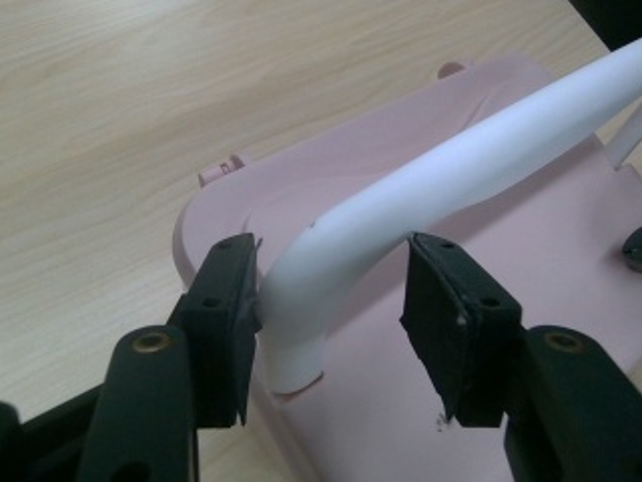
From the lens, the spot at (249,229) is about 0.156 m away.
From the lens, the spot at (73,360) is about 0.257 m away.
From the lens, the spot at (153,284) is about 0.285 m away.
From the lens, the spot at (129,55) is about 0.331 m away.
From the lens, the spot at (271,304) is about 0.097 m away.
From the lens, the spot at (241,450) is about 0.271 m away.
